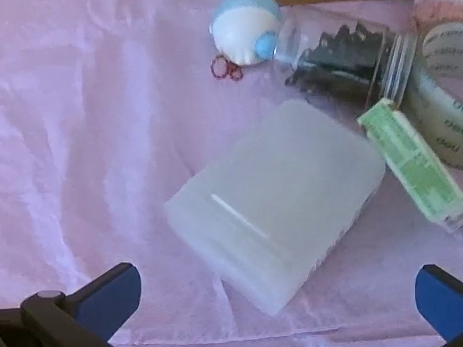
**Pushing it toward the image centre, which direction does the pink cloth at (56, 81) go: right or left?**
right

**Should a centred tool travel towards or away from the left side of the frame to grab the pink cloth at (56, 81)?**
towards

